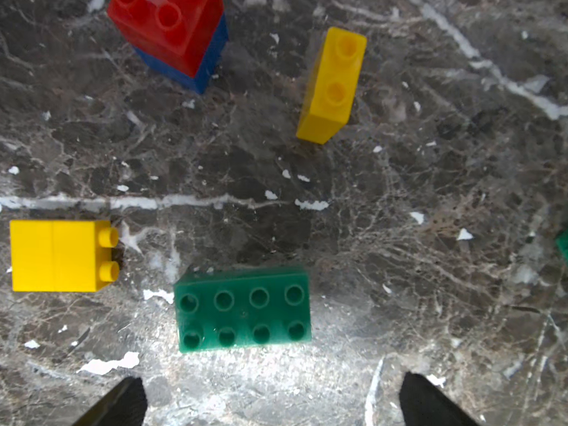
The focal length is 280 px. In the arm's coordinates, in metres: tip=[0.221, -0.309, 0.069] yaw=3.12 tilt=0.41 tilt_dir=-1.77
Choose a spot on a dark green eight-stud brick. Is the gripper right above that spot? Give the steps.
Dark green eight-stud brick: pixel (243, 308)
Going straight down, the gripper lands at: (263, 341)
Gap right in the image ~ -0.008 m
Gap up in the image ~ 0.015 m
Image right, in the arm's axes = (cos(yaw), sin(yaw)) = (cos(3.12), sin(3.12)) = (-1.000, 0.022)
Image up, in the arm's axes = (-sin(yaw), cos(yaw)) = (-0.022, -1.000)
Move = gap right * image right + gap up * image up = -0.008 * (-1.000, 0.022) + 0.015 * (-0.022, -1.000) = (0.008, -0.015) m
Goal = tip + move = (0.221, -0.309) + (0.008, -0.015) = (0.229, -0.324) m
Distance to move = sqrt(0.008**2 + (-0.015)**2) = 0.017 m
Lined up (within 0.02 m)? 0.017 < 0.02, so yes
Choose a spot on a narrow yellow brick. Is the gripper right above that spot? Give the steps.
Narrow yellow brick: pixel (332, 85)
Going straight down, the gripper lands at: (263, 341)
Gap right in the image ~ 0.027 m
Gap up in the image ~ 0.101 m
Image right, in the arm's axes = (cos(yaw), sin(yaw)) = (cos(3.12), sin(3.12)) = (-1.000, 0.022)
Image up, in the arm's axes = (-sin(yaw), cos(yaw)) = (-0.022, -1.000)
Move = gap right * image right + gap up * image up = 0.027 * (-1.000, 0.022) + 0.101 * (-0.022, -1.000) = (-0.029, -0.100) m
Goal = tip + move = (0.221, -0.309) + (-0.029, -0.100) = (0.192, -0.409) m
Distance to move = sqrt((-0.029)**2 + (-0.100)**2) = 0.104 m
Lined up (within 0.02 m)? 0.104 >= 0.02, so no
